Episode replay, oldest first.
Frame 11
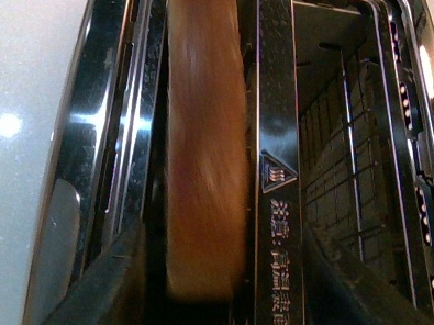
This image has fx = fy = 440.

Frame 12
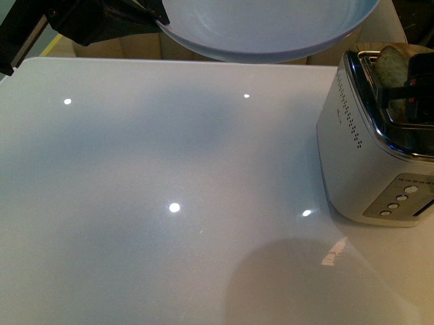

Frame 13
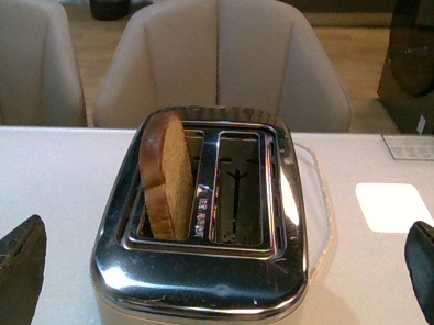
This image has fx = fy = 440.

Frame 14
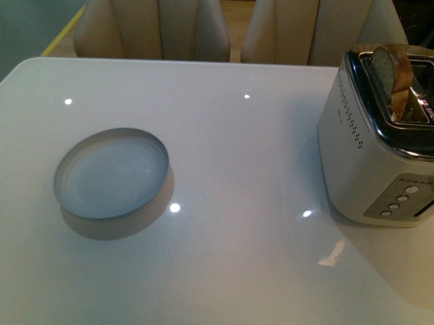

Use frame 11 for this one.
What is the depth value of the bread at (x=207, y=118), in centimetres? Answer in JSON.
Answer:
{"estimate_cm": 11.4}
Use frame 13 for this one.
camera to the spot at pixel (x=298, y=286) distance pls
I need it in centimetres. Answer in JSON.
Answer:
{"estimate_cm": 28.5}
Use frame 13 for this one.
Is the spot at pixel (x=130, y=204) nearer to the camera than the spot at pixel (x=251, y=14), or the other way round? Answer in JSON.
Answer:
{"estimate": "spot at pixel (x=130, y=204)"}
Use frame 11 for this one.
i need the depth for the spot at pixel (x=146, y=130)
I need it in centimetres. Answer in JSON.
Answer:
{"estimate_cm": 15.2}
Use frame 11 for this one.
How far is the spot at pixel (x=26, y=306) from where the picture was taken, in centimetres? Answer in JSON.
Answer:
{"estimate_cm": 12.5}
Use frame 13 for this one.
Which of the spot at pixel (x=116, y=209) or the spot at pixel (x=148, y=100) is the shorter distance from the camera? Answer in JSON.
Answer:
{"estimate": "spot at pixel (x=116, y=209)"}
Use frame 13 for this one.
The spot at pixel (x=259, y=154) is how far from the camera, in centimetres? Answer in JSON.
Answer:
{"estimate_cm": 40.3}
